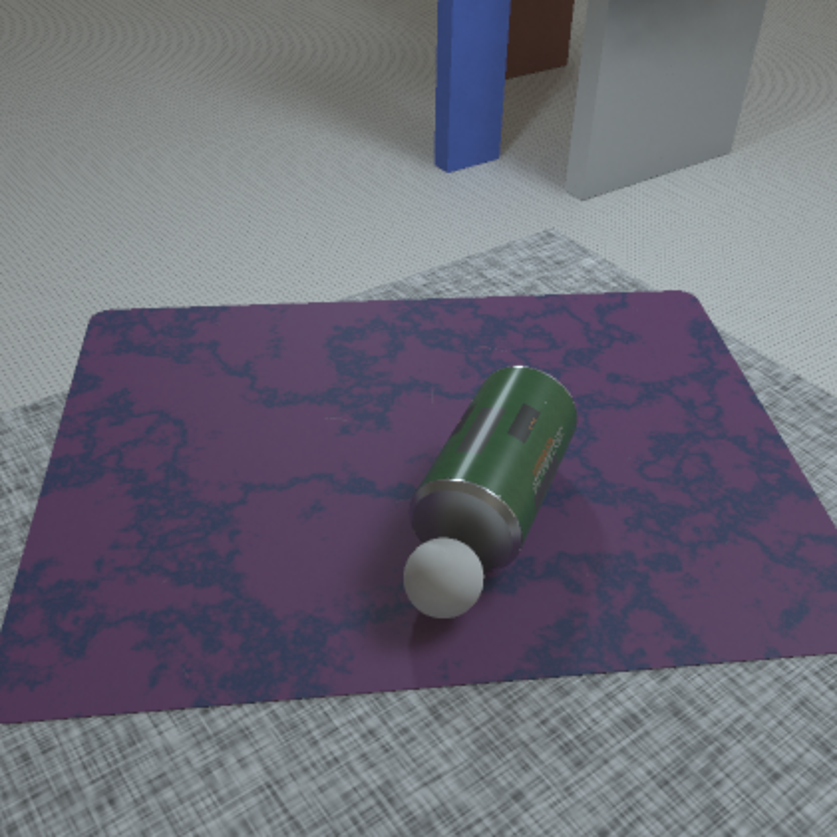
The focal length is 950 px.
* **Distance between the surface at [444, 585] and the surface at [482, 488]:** 0.05 m
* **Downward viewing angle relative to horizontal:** 38 degrees
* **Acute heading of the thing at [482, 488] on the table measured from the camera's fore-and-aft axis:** 22 degrees
